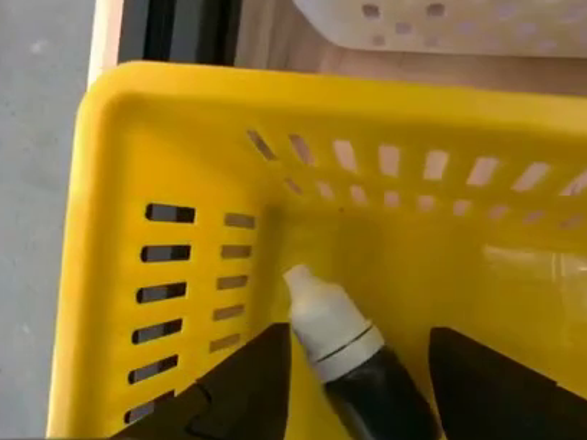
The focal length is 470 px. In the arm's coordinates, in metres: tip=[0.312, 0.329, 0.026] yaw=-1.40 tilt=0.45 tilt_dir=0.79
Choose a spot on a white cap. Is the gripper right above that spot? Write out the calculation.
White cap: pixel (333, 325)
Where the gripper would land: (362, 344)
Error right in the image: about -0.002 m
Error up in the image: about 0.006 m
Image right, in the arm's axes = (cos(yaw), sin(yaw)) = (cos(-1.40), sin(-1.40)) = (0.170, -0.985)
Image up, in the arm's axes = (-sin(yaw), cos(yaw)) = (0.985, 0.170)
Move = error right * image right + error up * image up = -0.002 * (0.170, -0.985) + 0.006 * (0.985, 0.170) = (0.006, 0.003) m
Target = tip + move = (0.312, 0.329) + (0.006, 0.003) = (0.318, 0.332) m
Length of the move = sqrt(0.006^2 + 0.003^2) = 0.007 m
Lined up (within 0.02 m)? 0.007 < 0.02, so yes
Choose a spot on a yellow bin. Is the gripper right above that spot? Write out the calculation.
Yellow bin: pixel (563, 184)
Where the gripper would land: (362, 344)
Error right in the image: about 0.038 m
Error up in the image: about 0.030 m
Image right, in the arm's axes = (cos(yaw), sin(yaw)) = (cos(-1.40), sin(-1.40)) = (0.170, -0.985)
Image up, in the arm's axes = (-sin(yaw), cos(yaw)) = (0.985, 0.170)
Move = error right * image right + error up * image up = 0.038 * (0.170, -0.985) + 0.030 * (0.985, 0.170) = (0.036, -0.032) m
Target = tip + move = (0.312, 0.329) + (0.036, -0.032) = (0.348, 0.297) m
Length of the move = sqrt(0.036^2 + (-0.032)^2) = 0.048 m
Lined up (within 0.02 m)? 0.048 >= 0.02, so no
